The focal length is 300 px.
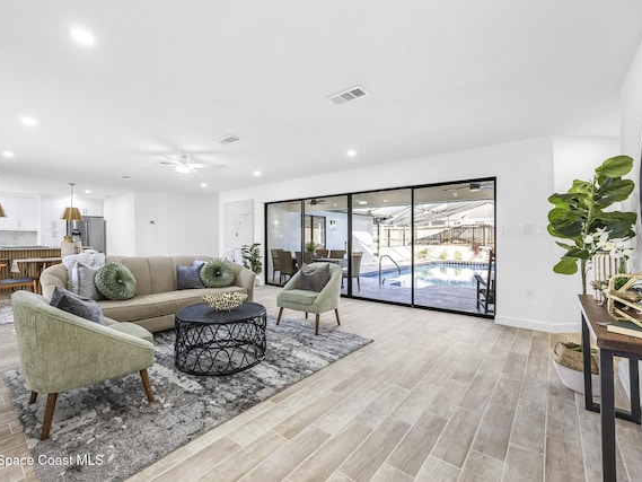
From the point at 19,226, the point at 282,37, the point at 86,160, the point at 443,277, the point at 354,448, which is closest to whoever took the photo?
the point at 354,448

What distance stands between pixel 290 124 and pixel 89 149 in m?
3.26

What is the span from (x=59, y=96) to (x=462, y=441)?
14.2ft

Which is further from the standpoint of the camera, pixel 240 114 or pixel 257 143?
pixel 257 143

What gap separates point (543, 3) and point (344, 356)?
120 inches

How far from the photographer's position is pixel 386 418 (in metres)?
2.04

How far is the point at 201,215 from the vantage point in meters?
9.31

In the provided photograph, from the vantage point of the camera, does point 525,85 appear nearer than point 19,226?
Yes

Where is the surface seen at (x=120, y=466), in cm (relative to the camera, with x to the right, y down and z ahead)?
(-105, 117, 153)

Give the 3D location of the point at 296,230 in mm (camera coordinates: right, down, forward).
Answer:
(-622, -253, 7342)

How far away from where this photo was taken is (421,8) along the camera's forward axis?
181cm

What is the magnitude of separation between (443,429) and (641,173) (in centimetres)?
213

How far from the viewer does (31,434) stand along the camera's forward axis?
177cm

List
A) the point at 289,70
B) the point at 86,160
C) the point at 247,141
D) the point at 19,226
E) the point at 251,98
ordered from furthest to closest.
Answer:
the point at 19,226, the point at 86,160, the point at 247,141, the point at 251,98, the point at 289,70

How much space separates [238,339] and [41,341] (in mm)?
1942

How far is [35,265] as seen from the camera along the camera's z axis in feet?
19.3

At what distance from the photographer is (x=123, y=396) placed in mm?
2219

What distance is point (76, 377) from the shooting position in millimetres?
1796

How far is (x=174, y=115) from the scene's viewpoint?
3289 mm

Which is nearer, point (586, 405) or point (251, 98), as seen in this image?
point (586, 405)

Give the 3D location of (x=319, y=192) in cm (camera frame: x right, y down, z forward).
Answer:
(-4, -105, 650)

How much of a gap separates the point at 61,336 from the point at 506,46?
137 inches

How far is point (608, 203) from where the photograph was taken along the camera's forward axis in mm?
2300
